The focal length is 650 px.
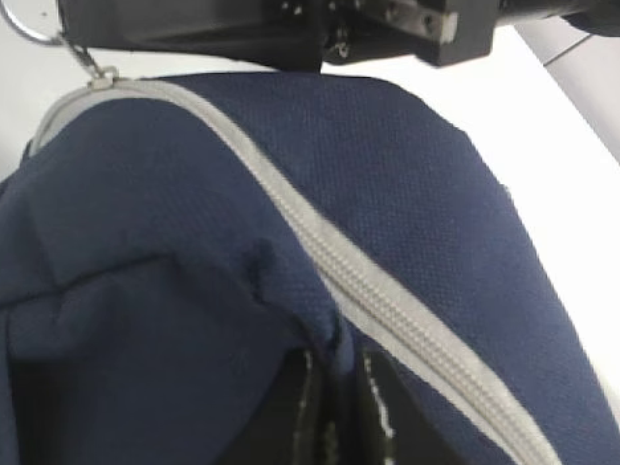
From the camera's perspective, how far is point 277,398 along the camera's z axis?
98mm

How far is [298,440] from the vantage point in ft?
0.280

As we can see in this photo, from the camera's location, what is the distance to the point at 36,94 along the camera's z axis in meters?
0.359

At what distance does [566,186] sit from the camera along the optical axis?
0.635 meters

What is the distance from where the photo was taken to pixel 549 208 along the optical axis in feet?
1.979

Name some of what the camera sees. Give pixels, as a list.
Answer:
- zipper (420, 339)

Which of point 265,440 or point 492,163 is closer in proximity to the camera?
point 265,440

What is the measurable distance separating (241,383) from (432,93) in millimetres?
480

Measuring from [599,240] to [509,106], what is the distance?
0.156 metres

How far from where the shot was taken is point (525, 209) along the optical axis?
581 millimetres

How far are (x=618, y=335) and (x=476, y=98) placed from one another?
25.0 cm

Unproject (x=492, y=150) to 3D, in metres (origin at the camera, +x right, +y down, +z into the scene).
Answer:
(0.164, -0.074, 0.585)

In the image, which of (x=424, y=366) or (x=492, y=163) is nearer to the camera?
(x=424, y=366)

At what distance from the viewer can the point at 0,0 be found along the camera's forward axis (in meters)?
0.370

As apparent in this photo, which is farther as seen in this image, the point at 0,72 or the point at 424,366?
the point at 0,72

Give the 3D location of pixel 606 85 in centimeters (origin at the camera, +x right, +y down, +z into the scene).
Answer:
(32.4, -16.1, 71.4)

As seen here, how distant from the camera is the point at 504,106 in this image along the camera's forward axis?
62.3 centimetres
